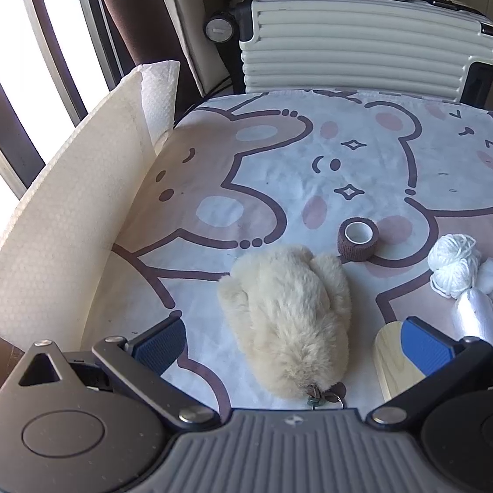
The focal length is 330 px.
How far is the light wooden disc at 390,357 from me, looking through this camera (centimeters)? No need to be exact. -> 28 cm
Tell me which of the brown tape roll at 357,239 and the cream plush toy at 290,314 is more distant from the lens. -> The brown tape roll
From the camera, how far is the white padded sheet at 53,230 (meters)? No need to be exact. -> 0.27 m
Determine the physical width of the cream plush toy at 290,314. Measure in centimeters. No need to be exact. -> 11 cm
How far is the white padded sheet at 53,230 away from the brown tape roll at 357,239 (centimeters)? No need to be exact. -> 33 cm
